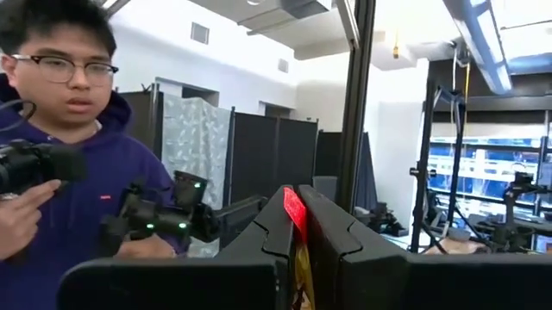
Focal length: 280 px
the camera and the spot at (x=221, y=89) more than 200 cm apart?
Yep
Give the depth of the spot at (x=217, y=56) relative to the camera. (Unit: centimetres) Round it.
About 425 cm
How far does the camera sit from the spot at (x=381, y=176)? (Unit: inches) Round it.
About 172 in
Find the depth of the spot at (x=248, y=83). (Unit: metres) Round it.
About 4.54 m
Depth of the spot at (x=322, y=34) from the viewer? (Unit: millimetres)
About 4488 mm
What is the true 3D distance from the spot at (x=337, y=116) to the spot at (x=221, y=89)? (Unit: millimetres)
About 1893 mm
